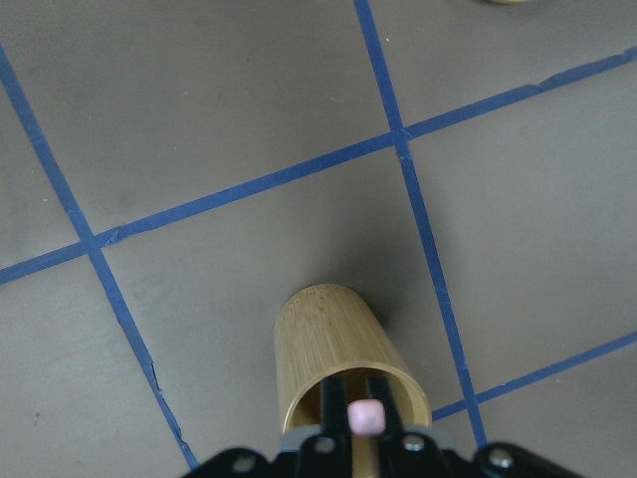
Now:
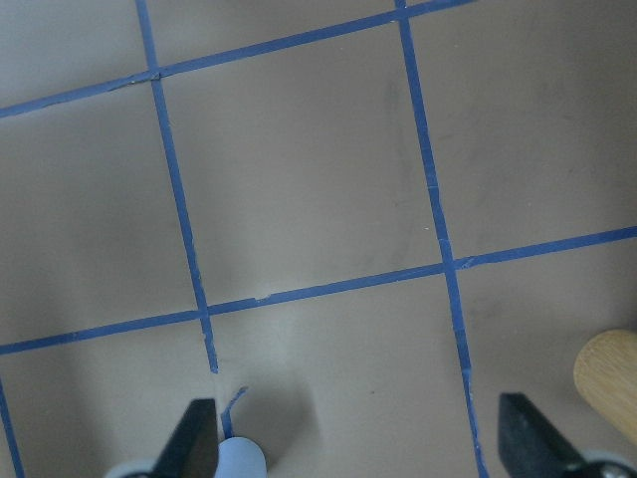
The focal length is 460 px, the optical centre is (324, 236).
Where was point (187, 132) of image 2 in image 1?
out of view
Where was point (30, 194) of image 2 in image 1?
out of view
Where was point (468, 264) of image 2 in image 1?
[114, 238]
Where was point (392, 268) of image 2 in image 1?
[14, 260]
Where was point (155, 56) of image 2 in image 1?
out of view
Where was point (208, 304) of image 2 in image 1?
out of view
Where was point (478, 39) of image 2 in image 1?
out of view
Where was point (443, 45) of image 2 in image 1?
out of view
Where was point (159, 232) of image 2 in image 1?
out of view
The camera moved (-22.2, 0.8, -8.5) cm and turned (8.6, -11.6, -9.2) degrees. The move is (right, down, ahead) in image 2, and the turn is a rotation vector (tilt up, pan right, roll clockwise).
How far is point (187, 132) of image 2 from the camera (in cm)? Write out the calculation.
Same point in image 1: out of view, so can't triangulate
Depth by eye ≈ 45.2 cm
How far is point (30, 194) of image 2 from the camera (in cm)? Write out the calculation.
Same point in image 1: out of view, so can't triangulate
Depth by eye ≈ 47.0 cm
